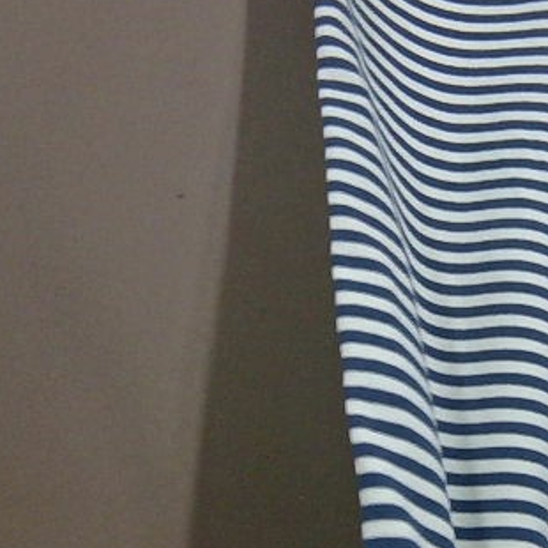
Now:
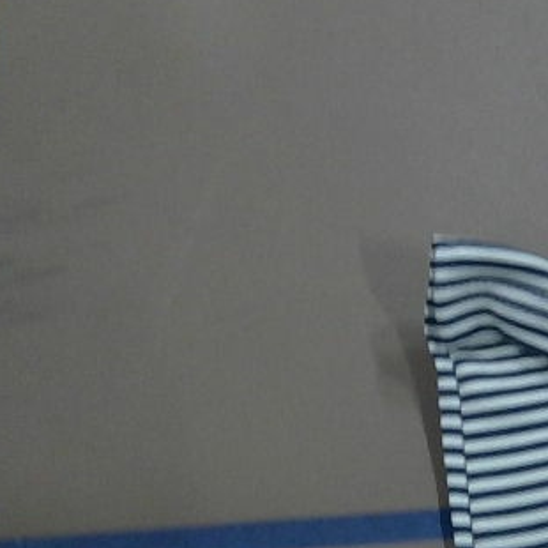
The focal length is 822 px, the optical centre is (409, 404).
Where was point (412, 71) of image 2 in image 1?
out of view
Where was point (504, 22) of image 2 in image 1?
out of view
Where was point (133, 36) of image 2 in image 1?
out of view
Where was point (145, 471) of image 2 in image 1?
out of view
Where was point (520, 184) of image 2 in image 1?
out of view
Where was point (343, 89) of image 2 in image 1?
out of view
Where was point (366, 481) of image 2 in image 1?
out of view
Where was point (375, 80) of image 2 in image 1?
out of view
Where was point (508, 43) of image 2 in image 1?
out of view
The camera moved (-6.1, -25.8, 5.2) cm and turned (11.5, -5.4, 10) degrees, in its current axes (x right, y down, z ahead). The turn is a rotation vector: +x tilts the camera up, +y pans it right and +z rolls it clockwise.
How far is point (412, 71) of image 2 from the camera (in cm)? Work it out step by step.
Match in image 1: out of view, so can't triangulate
Estimated depth ≈ 33.1 cm
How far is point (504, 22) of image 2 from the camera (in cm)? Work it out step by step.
Match in image 1: out of view, so can't triangulate
Estimated depth ≈ 34.5 cm
